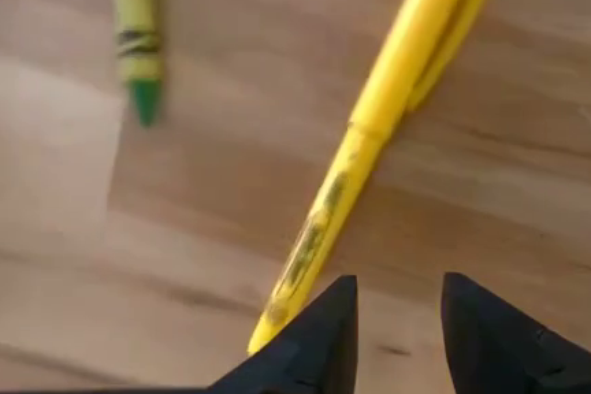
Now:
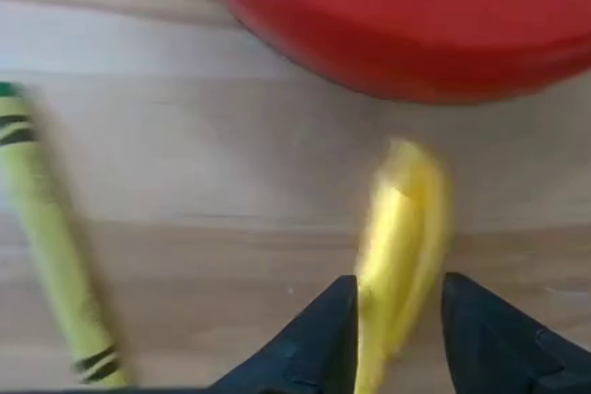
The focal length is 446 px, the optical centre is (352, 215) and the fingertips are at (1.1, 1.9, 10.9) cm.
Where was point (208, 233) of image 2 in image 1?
out of view
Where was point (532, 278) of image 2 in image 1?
[572, 97]
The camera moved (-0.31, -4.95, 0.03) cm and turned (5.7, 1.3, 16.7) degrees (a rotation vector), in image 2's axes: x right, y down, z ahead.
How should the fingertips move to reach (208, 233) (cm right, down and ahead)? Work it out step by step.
Same point in image 1: out of view, so can't triangulate
Depth by eye ≈ 11.3 cm
Right of the camera = (x - centre x) * depth / focal length = (208 - 352) * 11.3 / 446 = -3.6 cm
Down from the camera = (y - centre y) * depth / focal length = (233 - 215) * 11.3 / 446 = 0.5 cm
From the fingertips = (right, down, depth) - fingertips = (-3.6, 0.5, 11.3) - (1.1, 1.9, 10.9) = (-4.7, -1.4, 0.4) cm
Between the fingers? maybe
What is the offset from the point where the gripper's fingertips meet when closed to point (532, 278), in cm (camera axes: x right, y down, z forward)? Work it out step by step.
Same point in image 1: (572, 97)
Lens distortion: small
Without the rotation = (572, 97) rotated by (-5.7, -1.3, -16.7) degrees = (519, 90)
Parallax in y = 90 - 278 = -188 px
Pixels from centre = 90 - 215 = -125 px
Depth = (focal length * move down - pixels from centre * move ahead) / parallax = (446 * (-4.95) - (-125) * 0.03) / (-188) = (-2207.7 - (-3.75)) / (-188) = -2203.95 / (-188) = 11.7 cm
Right of the camera = (x - centre x) * depth / focal length = (532 - 352) * 11.7 / 446 = 4.7 cm
Down from the camera = (y - centre y) * depth / focal length = (278 - 215) * 11.7 / 446 = 1.7 cm
From the fingertips = (right, down, depth) - fingertips = (4.7, 1.7, 11.7) - (1.1, 1.9, 10.9) = (3.6, -0.2, 0.8) cm
Between the fingers? maybe
